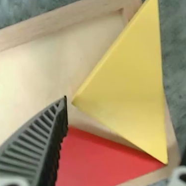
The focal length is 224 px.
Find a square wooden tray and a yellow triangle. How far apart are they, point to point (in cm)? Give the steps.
Square wooden tray: pixel (8, 38), depth ≈ 9.7 cm
Yellow triangle: pixel (131, 78), depth ≈ 10.3 cm
Difference across the image ≈ 5.7 cm
Depth difference = 10.3 − 9.7 = 0.6 cm
Total distance = √(difference across the image² + depth difference²) = √(5.7² + 0.6²) = 5.7 cm
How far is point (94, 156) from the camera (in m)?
0.12
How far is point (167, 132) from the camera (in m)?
0.12
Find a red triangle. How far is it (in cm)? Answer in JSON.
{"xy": [101, 166], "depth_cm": 12.0}
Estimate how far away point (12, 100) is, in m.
0.11
